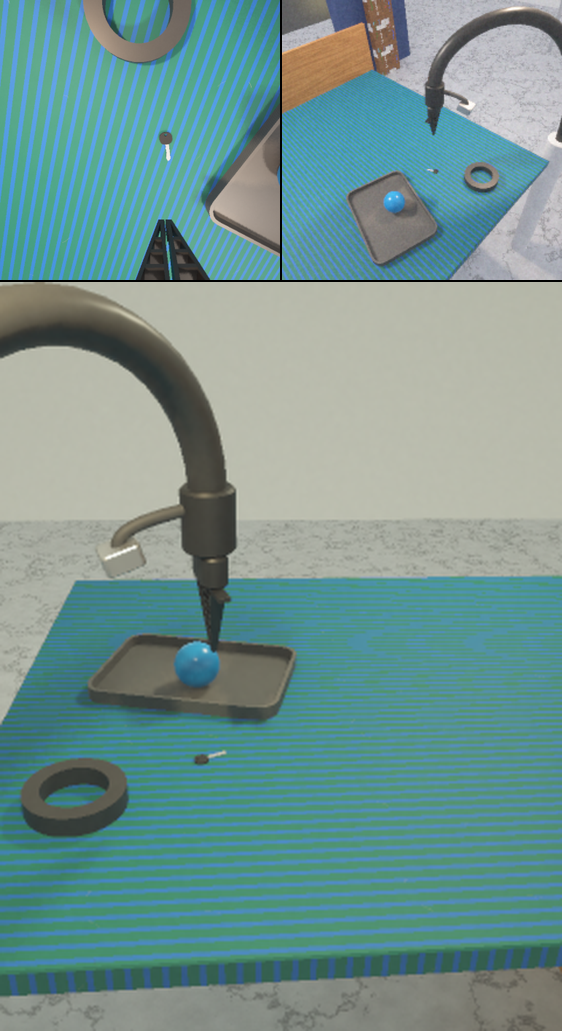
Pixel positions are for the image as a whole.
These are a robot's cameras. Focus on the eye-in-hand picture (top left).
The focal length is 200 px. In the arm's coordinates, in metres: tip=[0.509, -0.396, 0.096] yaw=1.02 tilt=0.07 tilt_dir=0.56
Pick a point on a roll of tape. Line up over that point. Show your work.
Roll of tape: pixel (138, 49)
Going straight down, the gripper lands at: (149, 146)
Offset right in the picture ≈ -0.015 m
Offset up in the picture ≈ 0.124 m
Picture right, in the arm's axes = (cos(yaw), sin(yaw)) = (cos(1.02), sin(1.02)) = (0.523, 0.852)
Picture up, in the arm's axes = (-sin(yaw), cos(yaw)) = (-0.852, 0.523)
Move = offset right · picture right + offset up · picture up = -0.015 · (0.523, 0.852) + 0.124 · (-0.852, 0.523) = (-0.113, 0.052) m
New position = tip + move = (0.509, -0.396) + (-0.113, 0.052) = (0.396, -0.344) m
Length of the move = √((-0.113)² + 0.052²) = 0.124 m
Lined up to begin with (within 0.02 m)? 0.124 ≥ 0.02, so no
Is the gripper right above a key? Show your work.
Key: pixel (166, 142)
Going straight down, the gripper lands at: (149, 146)
Offset right in the picture ≈ 0.023 m
Offset up in the picture ≈ 0.006 m
Picture right, in the arm's axes = (cos(yaw), sin(yaw)) = (cos(1.02), sin(1.02)) = (0.523, 0.852)
Picture up, in the arm's axes = (-sin(yaw), cos(yaw)) = (-0.852, 0.523)
Move = offset right · picture right + offset up · picture up = 0.023 · (0.523, 0.852) + 0.006 · (-0.852, 0.523) = (0.007, 0.023) m
New position = tip + move = (0.509, -0.396) + (0.007, 0.023) = (0.516, -0.373) m
Length of the move = √(0.007² + 0.023²) = 0.024 m
Lined up (within 0.02 m)? 0.024 ≥ 0.02, so no
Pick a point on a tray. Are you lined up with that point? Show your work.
Tray: pixel (258, 184)
Going straight down, the gripper lands at: (149, 146)
Offset right in the picture ≈ 0.172 m
Offset up in the picture ≈ -0.067 m
Picture right, in the arm's axes = (cos(yaw), sin(yaw)) = (cos(1.02), sin(1.02)) = (0.523, 0.852)
Picture up, in the arm's axes = (-sin(yaw), cos(yaw)) = (-0.852, 0.523)
Move = offset right · picture right + offset up · picture up = 0.172 · (0.523, 0.852) + (-0.067) · (-0.852, 0.523) = (0.147, 0.112) m
New position = tip + move = (0.509, -0.396) + (0.147, 0.112) = (0.656, -0.284) m
Length of the move = √(0.147² + 0.112²) = 0.185 m
Lined up (within 0.02 m)? 0.185 ≥ 0.02, so no
